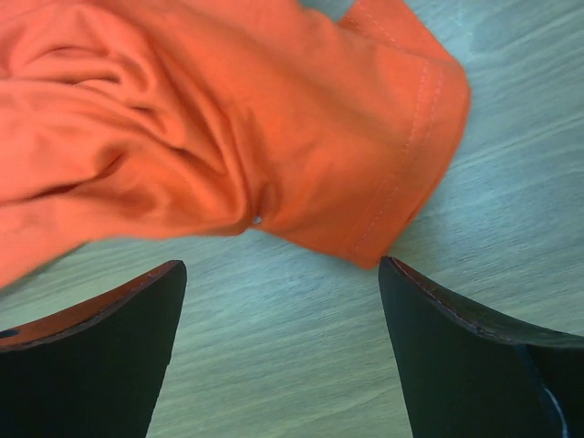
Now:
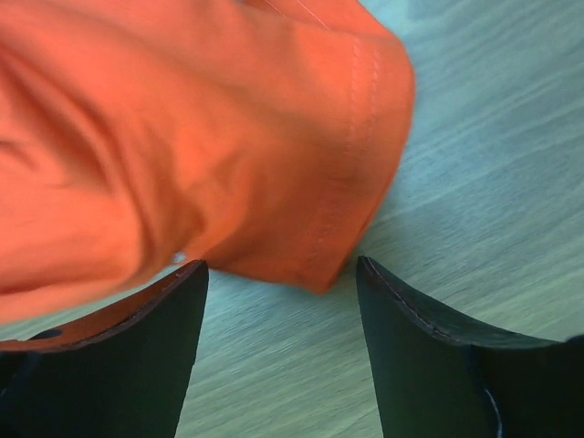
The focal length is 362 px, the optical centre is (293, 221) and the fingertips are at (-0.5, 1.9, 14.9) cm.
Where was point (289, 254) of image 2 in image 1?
[344, 232]
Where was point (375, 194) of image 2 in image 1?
[424, 191]
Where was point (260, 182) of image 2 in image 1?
[328, 168]
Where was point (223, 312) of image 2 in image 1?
[279, 277]
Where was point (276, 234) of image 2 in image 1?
[335, 214]
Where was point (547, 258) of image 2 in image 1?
[574, 270]
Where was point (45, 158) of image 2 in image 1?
[172, 123]
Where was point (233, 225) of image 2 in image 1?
[301, 202]
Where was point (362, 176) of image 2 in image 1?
[415, 173]
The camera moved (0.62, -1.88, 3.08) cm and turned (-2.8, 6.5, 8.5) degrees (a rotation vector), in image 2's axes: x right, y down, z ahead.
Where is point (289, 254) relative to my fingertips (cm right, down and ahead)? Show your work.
Match in image 1: (344, 232)
Lens distortion: small
Without the rotation = (344, 232) rotated by (2.8, -6.5, -8.5) degrees = (302, 210)
Parallax in y = 210 - 254 = -44 px
Pixels from centre = 210 - 221 = -11 px
Depth = (focal length × move down - pixels from centre × move ahead) / parallax = (362 × (-1.88) - (-11) × 3.08) / (-44) = (-680.56 - (-33.88)) / (-44) = -646.68 / (-44) = 14.7 cm
Right of the camera = (x - centre x) × depth / focal length = (289 - 293) × 14.7 / 362 = -0.2 cm
Down from the camera = (y - centre y) × depth / focal length = (254 - 221) × 14.7 / 362 = 1.3 cm
From the fingertips = (right, down, depth) - fingertips = (-0.2, 1.3, 14.7) - (-0.5, 1.9, 14.9) = (0.3, -0.6, -0.2) cm
If I closed now, would that point be between the fingertips? yes
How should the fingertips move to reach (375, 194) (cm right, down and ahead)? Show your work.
Match in image 1: (424, 191)
Lens distortion: small
Without the rotation = (424, 191) rotated by (2.8, -6.5, -8.5) degrees = (373, 159)
Parallax in y = 159 - 194 = -35 px
Pixels from centre = 159 - 221 = -62 px
Depth = (focal length × move down - pixels from centre × move ahead) / parallax = (362 × (-1.88) - (-62) × 3.08) / (-35) = (-680.56 - (-190.96)) / (-35) = -489.6 / (-35) = 14.0 cm
Right of the camera = (x - centre x) × depth / focal length = (375 - 293) × 14.0 / 362 = 3.2 cm
Down from the camera = (y - centre y) × depth / focal length = (194 - 221) × 14.0 / 362 = -1.0 cm
From the fingertips = (right, down, depth) - fingertips = (3.2, -1.0, 14.0) - (-0.5, 1.9, 14.9) = (3.7, -2.9, -0.9) cm
If I closed now, would that point be between the fingertips? no
